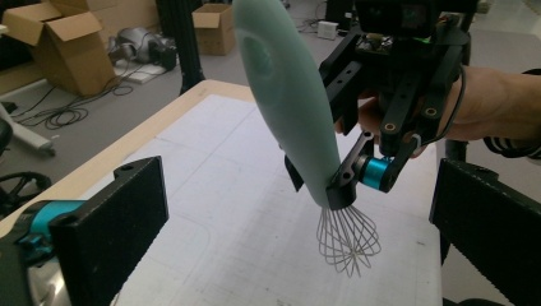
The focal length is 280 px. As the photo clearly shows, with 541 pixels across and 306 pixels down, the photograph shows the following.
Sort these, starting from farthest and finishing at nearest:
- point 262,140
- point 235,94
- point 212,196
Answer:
point 235,94 > point 262,140 > point 212,196

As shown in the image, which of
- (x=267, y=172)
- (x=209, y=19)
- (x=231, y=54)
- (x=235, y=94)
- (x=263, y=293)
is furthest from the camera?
(x=231, y=54)

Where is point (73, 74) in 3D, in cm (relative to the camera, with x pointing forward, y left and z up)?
(181.1, 130.1, 51.8)

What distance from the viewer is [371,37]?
0.732 ft

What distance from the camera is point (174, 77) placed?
220.3cm

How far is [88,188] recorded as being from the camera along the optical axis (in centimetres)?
43.3

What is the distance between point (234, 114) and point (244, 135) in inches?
3.40

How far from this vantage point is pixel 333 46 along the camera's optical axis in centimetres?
274.0

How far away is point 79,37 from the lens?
1.751 metres

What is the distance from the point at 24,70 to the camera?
6.739 feet

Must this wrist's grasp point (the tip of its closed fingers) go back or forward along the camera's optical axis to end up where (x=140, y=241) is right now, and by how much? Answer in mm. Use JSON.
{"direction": "back", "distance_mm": 36}

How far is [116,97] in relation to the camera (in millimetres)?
1950

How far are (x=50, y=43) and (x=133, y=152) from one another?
1.761 meters

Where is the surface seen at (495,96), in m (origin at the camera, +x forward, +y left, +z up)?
(0.228, -0.187, 0.047)

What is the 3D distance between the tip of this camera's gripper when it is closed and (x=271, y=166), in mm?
362

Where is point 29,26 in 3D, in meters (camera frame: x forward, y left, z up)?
(1.608, 1.405, 0.742)

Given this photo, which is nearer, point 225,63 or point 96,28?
point 96,28

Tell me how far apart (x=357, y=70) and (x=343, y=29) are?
3.072 metres

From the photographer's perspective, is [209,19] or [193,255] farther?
[209,19]

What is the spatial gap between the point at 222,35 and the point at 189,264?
2415 millimetres

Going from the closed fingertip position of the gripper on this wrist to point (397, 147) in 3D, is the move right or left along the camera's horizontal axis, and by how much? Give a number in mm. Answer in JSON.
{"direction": "right", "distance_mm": 72}

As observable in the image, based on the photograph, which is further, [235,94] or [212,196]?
[235,94]

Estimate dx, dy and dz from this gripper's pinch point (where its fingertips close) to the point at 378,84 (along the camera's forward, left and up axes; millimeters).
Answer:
(108, -77, 62)

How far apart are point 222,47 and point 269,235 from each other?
2.427 m

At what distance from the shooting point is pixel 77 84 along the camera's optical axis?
1873 mm

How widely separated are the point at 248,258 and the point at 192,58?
1262 mm

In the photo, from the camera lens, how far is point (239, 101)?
649 millimetres
